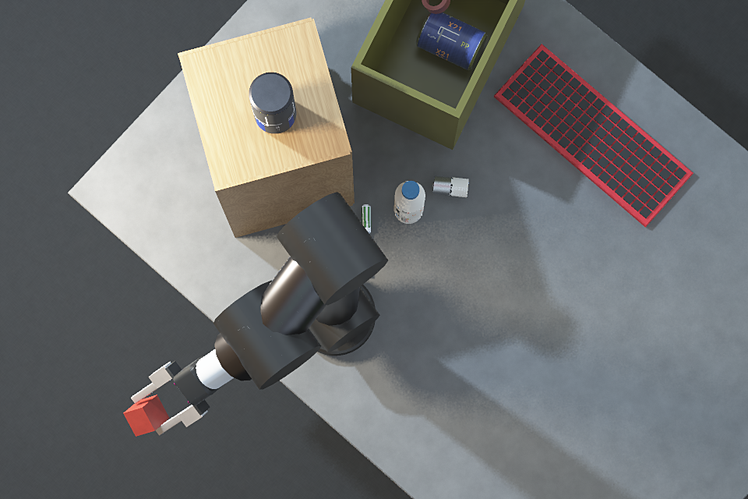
Which one is closer up, the cube at pixel (146, 415) or the battery at pixel (450, 186)? The cube.
How far back from the lens is the spot at (725, 417) (m)? 2.91 m.
Estimate the true distance between the battery at pixel (450, 186) and the can at pixel (451, 40). In m, please. 0.26 m.
How far is the bottle at pixel (409, 202) away from the cube at pixel (146, 415) (m)? 0.60 m.
Estimate the real-world distance between the spot at (48, 129) and the spot at (329, 235). In m, please. 1.78 m.
Find the distance between the spot at (725, 417) and the spot at (275, 246). In m, please. 0.84 m.
Tell me the distance between the camera and the bottle at pixel (409, 202). In m, please. 2.84 m.
Calculate the distance from the spot at (251, 142) to the spot at (312, 249). In m, please. 0.37 m.
